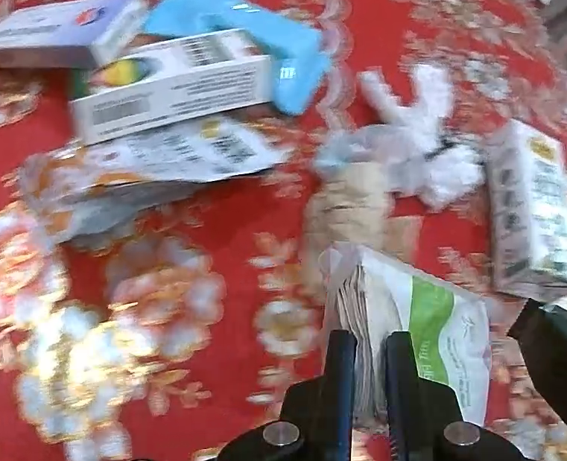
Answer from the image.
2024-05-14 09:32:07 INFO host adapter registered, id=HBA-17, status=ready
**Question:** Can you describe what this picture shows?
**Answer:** A black gripper is over a red floral cloth scattered with small boxes, packets, wrappers and crumpled white material.

**Question:** Compute the depth of the red tablecloth at (0, 345) in camera coordinates. Tell me briefly.
**Answer:** Estimated at 0.181 m.

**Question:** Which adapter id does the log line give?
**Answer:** HBA-17

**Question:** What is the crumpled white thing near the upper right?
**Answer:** Something like crumpled tissue or thin plastic

**Question:** the depth at the point at (300, 53)? Tell me briefly.
**Answer:** Maybe 0.276 m.

